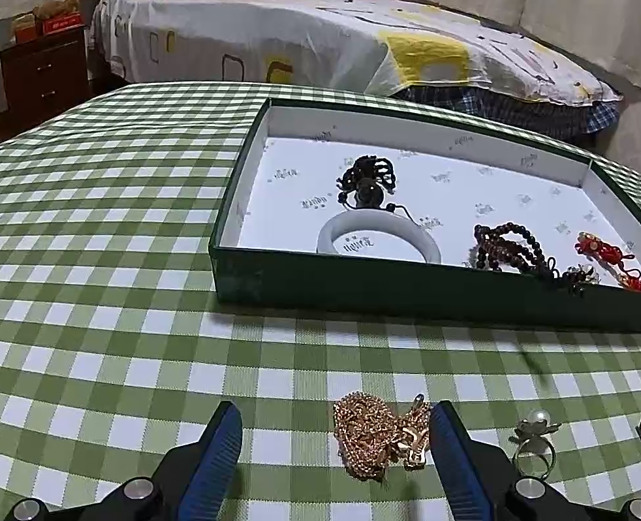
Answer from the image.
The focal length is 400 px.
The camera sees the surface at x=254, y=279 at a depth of 175 mm.
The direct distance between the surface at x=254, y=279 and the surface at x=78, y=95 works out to 2104 mm.
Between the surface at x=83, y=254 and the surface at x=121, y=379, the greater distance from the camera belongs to the surface at x=83, y=254.
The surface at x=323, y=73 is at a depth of 618 mm.
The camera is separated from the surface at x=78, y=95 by 1662 mm.
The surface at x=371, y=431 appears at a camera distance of 140 mm.
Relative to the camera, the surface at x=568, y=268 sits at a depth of 242 mm.
